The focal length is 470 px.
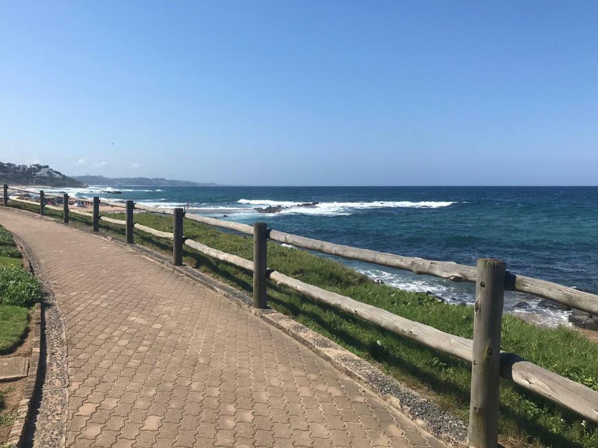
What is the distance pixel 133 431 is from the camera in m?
3.28

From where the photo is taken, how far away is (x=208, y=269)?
9.49 m

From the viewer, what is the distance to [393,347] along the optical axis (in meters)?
5.31

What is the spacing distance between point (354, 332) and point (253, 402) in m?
2.32

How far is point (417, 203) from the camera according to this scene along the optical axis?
2908 inches

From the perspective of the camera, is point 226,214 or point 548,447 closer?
point 548,447

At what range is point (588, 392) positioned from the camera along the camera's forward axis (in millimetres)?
2790

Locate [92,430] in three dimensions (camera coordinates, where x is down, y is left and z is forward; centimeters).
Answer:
(146, 146, 325)

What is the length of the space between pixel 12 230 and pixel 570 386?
49.6 ft

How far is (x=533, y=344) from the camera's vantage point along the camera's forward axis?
571 cm

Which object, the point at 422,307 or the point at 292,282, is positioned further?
the point at 422,307

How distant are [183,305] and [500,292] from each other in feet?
15.7

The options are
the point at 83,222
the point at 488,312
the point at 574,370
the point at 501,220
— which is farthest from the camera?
the point at 501,220

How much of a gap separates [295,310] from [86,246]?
23.7 ft

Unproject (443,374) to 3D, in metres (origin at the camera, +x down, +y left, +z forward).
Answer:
(1.46, -1.39, 4.57)

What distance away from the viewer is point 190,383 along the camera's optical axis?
164 inches

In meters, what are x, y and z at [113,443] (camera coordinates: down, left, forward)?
(1.49, 1.25, 3.12)

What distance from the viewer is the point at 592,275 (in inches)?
745

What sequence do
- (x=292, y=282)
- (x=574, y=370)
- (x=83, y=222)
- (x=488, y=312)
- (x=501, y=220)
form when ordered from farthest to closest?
(x=501, y=220) > (x=83, y=222) > (x=292, y=282) > (x=574, y=370) > (x=488, y=312)

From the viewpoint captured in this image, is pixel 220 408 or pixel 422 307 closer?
pixel 220 408

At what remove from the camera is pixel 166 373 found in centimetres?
434

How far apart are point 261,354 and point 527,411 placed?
8.29 ft

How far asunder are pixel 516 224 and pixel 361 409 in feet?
132
